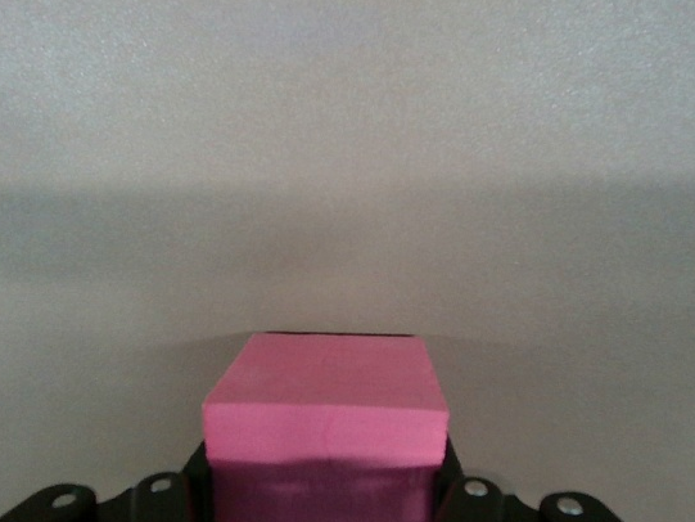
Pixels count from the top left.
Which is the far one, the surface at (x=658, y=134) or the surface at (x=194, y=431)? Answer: the surface at (x=194, y=431)
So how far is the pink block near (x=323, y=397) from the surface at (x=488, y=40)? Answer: 11.8 cm
